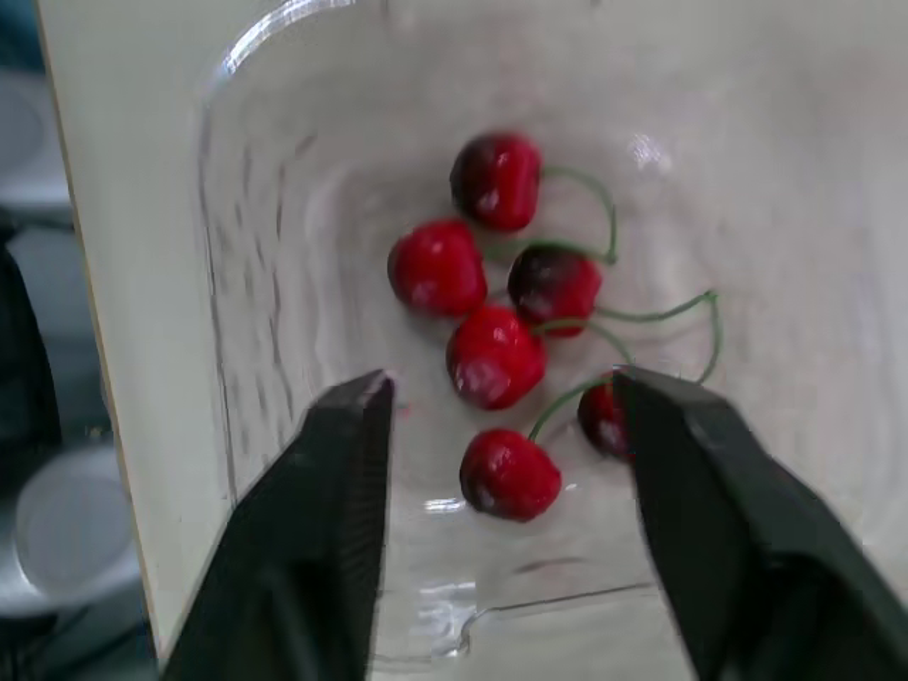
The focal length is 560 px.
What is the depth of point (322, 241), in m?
0.19
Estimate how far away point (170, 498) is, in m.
0.19
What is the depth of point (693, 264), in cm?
19.2
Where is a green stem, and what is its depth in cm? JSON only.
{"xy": [554, 170], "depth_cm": 19.4}
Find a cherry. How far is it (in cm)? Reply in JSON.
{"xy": [508, 475], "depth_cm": 17.1}
